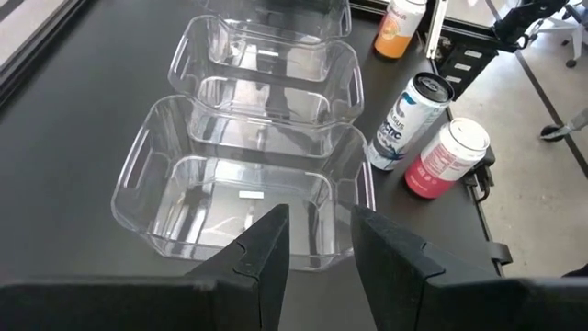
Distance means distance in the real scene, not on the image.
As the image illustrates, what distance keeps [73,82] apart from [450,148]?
0.551m

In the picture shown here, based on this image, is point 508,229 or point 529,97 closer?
point 508,229

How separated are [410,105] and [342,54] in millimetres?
166

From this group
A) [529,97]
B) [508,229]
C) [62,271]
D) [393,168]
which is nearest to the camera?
[62,271]

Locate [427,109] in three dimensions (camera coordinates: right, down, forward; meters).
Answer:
(0.160, -0.072, 0.361)

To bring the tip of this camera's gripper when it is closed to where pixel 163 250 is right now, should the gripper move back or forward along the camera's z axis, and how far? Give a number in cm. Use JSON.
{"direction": "forward", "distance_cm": 21.2}

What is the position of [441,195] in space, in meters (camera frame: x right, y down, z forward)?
(0.228, 0.042, 0.467)

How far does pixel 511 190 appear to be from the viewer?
1.693 metres

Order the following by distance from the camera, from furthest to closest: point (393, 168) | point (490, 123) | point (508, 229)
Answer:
point (490, 123)
point (508, 229)
point (393, 168)

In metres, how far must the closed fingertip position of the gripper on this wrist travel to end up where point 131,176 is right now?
0.247

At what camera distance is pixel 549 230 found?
158.6cm

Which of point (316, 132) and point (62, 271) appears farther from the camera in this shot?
point (316, 132)

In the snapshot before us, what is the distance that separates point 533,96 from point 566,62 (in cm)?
85.3

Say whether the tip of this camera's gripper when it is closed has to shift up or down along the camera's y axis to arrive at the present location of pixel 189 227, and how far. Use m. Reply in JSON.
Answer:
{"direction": "down", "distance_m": 0.053}

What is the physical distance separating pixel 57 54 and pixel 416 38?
0.739 meters

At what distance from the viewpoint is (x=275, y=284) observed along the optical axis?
0.075 m

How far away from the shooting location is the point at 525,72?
2462 mm

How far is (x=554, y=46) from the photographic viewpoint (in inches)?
112.09

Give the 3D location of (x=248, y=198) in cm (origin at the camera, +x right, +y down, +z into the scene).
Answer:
(-6.4, 3.9, 39.9)

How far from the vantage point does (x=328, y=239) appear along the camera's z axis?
389mm

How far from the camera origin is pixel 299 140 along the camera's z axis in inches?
17.64

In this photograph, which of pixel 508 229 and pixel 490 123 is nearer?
pixel 508 229

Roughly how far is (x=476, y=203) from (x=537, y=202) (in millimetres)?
1626

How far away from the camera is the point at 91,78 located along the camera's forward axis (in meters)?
0.461

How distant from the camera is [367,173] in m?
0.329

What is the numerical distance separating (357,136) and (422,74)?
11.9 cm

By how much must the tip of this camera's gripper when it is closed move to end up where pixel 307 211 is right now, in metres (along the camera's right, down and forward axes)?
(0.005, 0.039, 0.295)
